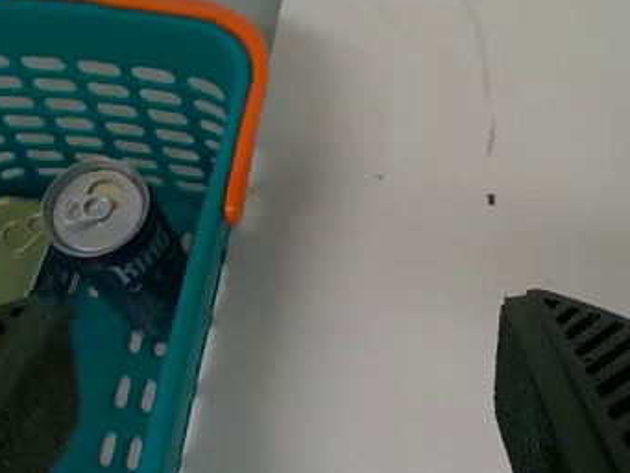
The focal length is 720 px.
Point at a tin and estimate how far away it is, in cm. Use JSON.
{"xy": [106, 224], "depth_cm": 35.6}
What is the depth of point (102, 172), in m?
0.368
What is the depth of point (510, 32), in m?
0.410
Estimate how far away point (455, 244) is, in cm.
36.1
